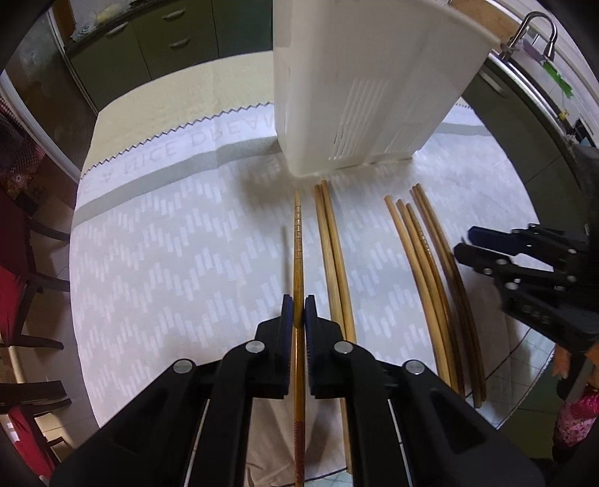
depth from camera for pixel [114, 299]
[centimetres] 14.3 centimetres
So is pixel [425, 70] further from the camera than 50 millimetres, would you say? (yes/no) yes
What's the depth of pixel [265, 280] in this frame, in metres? 0.159 metres
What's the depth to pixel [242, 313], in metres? 0.151 metres
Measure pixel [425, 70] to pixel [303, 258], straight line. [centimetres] 15.4 centimetres
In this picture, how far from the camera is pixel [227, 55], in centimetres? 113.8 centimetres
